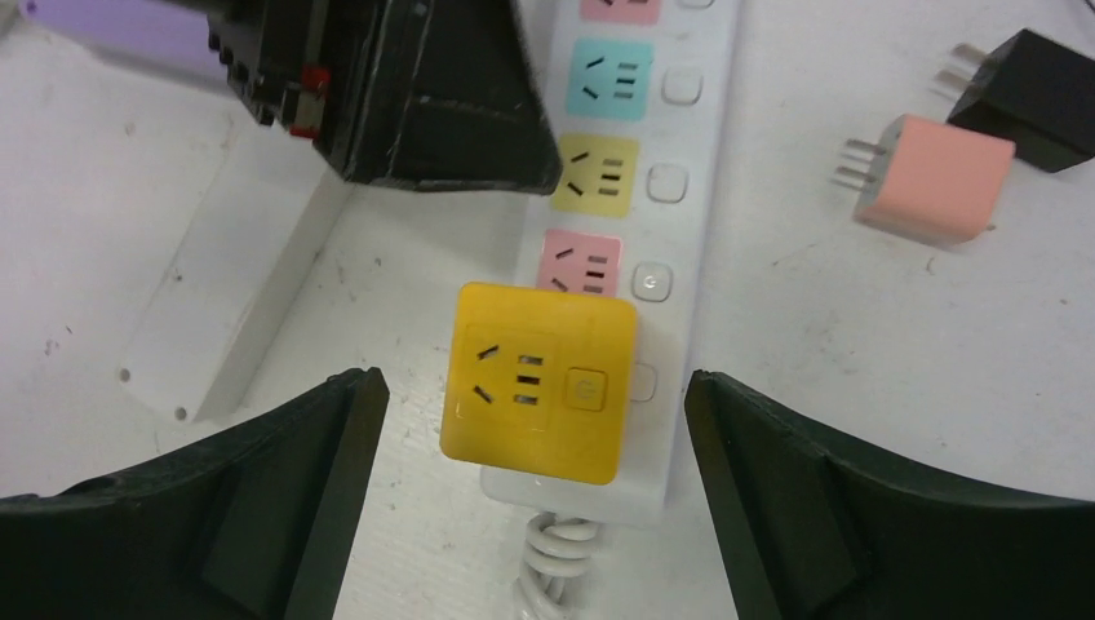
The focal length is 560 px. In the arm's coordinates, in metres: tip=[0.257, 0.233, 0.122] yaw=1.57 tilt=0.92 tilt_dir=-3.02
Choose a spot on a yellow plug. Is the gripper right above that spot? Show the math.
Yellow plug: at (541, 361)
Going straight down, the gripper lands at: (549, 370)
Error right in the image ≈ -0.002 m
Error up in the image ≈ 0.002 m
Image right, in the arm's axes = (cos(yaw), sin(yaw)) = (cos(1.57), sin(1.57)) = (0.001, 1.000)
Image up, in the arm's axes = (-sin(yaw), cos(yaw)) = (-1.000, 0.001)
Move = error right · image right + error up · image up = -0.002 · (0.001, 1.000) + 0.002 · (-1.000, 0.001) = (-0.002, -0.002) m
Target = tip + move = (0.257, 0.233) + (-0.002, -0.002) = (0.255, 0.231) m
Distance to move = √((-0.002)² + (-0.002)²) = 0.003 m
Lined up (within 0.02 m)? 0.003 < 0.02, so yes
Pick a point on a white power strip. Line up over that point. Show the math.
White power strip: at (637, 78)
Going straight down, the gripper lands at: (549, 370)
Error right in the image ≈ 0.029 m
Error up in the image ≈ 0.119 m
Image right, in the arm's axes = (cos(yaw), sin(yaw)) = (cos(1.57), sin(1.57)) = (0.001, 1.000)
Image up, in the arm's axes = (-sin(yaw), cos(yaw)) = (-1.000, 0.001)
Move = error right · image right + error up · image up = 0.029 · (0.001, 1.000) + 0.119 · (-1.000, 0.001) = (-0.119, 0.029) m
Target = tip + move = (0.257, 0.233) + (-0.119, 0.029) = (0.138, 0.262) m
Distance to move = √((-0.119)² + 0.029²) = 0.122 m
Lined up to begin with (within 0.02 m)? 0.122 ≥ 0.02, so no
